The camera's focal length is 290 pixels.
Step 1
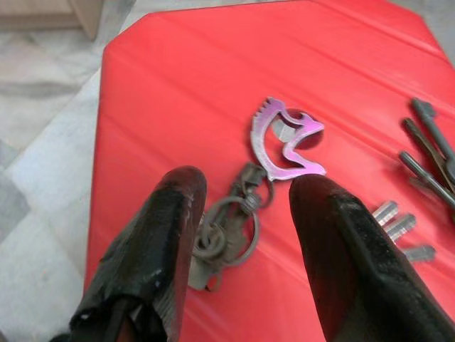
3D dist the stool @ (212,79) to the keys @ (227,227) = 0.11 metres
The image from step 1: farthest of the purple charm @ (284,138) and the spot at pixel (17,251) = the spot at pixel (17,251)
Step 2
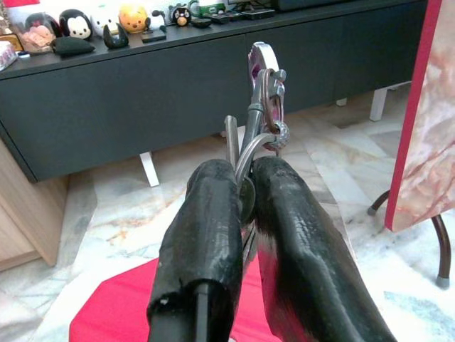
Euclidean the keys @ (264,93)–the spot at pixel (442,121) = 0.51 metres
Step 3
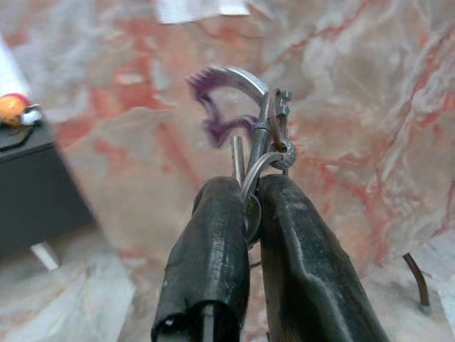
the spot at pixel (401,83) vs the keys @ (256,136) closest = the keys @ (256,136)
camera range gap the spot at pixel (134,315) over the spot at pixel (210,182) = 0.87 metres
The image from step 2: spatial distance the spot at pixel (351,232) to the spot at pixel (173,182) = 0.70 metres
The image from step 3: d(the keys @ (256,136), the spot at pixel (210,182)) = 0.03 metres
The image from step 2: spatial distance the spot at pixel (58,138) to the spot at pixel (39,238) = 0.31 metres
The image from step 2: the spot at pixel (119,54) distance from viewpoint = 0.82 metres
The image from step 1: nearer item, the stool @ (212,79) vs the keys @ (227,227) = the keys
